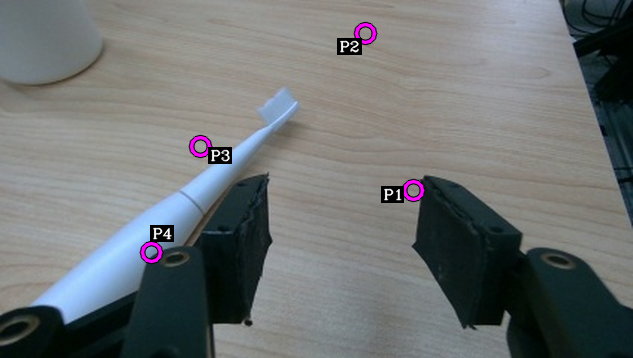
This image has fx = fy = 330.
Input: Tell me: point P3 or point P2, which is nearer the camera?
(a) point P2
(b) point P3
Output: b
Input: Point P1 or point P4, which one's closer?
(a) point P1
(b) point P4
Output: b
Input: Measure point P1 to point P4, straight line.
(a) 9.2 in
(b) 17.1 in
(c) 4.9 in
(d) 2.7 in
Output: c
